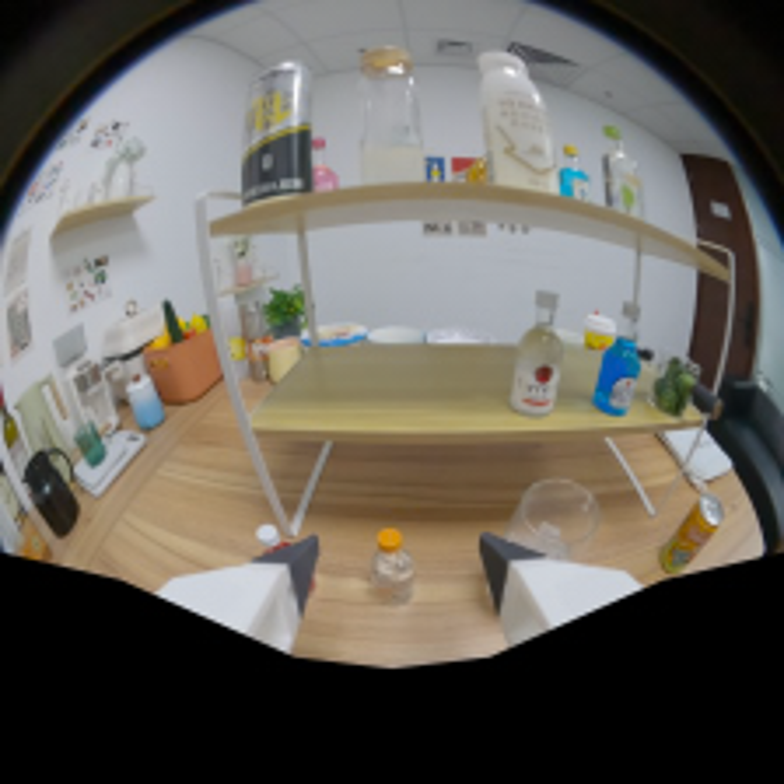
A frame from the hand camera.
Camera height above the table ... 28.8 centimeters.
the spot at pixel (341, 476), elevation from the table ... 0.0 centimeters.
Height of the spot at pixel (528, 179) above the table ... 33.9 centimeters.
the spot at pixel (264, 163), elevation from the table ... 36.1 centimeters.
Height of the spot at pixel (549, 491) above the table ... 12.5 centimeters.
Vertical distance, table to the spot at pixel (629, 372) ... 20.3 centimeters.
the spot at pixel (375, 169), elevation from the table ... 34.3 centimeters.
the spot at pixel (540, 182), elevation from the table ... 33.8 centimeters.
